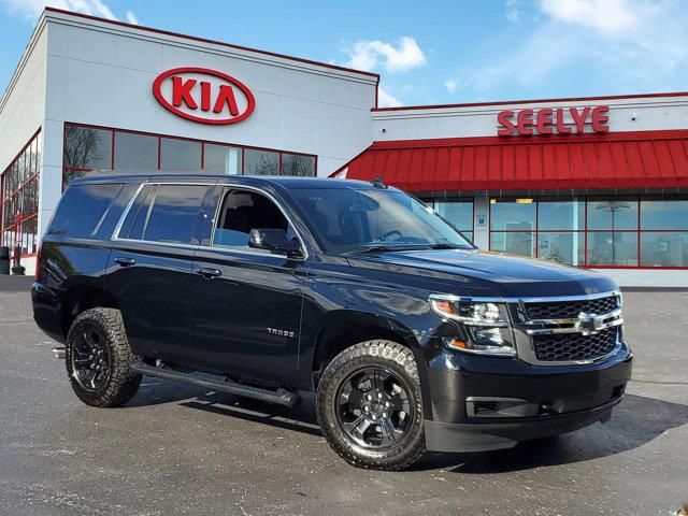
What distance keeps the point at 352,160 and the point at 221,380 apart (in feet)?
82.2

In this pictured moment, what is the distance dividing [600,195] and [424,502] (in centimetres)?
2526

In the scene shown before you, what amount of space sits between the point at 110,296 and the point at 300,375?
226 centimetres

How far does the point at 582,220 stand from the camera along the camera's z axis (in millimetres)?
27594

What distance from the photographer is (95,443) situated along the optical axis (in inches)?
205

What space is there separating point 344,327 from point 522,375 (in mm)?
1232

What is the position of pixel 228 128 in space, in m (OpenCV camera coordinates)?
(-4.49, -5.03, 28.05)

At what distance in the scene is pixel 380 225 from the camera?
5.53m

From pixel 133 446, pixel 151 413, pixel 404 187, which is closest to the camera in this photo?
pixel 133 446

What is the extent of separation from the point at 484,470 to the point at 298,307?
5.32 ft

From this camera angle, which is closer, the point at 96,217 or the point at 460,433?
the point at 460,433

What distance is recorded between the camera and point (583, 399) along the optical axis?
4398mm

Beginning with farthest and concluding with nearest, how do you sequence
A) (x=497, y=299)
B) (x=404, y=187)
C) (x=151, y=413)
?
(x=404, y=187), (x=151, y=413), (x=497, y=299)

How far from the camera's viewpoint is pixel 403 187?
91.2ft

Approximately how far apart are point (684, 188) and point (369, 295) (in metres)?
24.4

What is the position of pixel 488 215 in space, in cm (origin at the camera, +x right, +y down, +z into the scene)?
(568, -167, 2838)

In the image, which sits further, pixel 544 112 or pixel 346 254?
pixel 544 112

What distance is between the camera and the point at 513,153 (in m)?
28.0

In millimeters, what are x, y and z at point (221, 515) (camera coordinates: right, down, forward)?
(-642, 1355, 3803)

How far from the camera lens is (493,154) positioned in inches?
1105

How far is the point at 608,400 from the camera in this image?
465 cm

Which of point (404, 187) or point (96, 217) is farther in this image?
point (404, 187)

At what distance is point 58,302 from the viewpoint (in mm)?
6641
